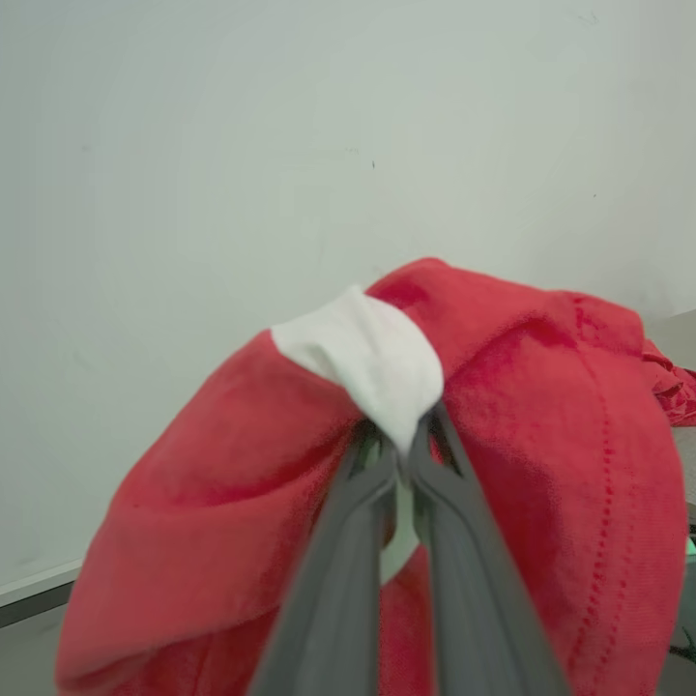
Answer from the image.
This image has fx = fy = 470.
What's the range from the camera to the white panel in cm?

9.7 cm.

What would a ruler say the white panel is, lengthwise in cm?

3.3 cm.

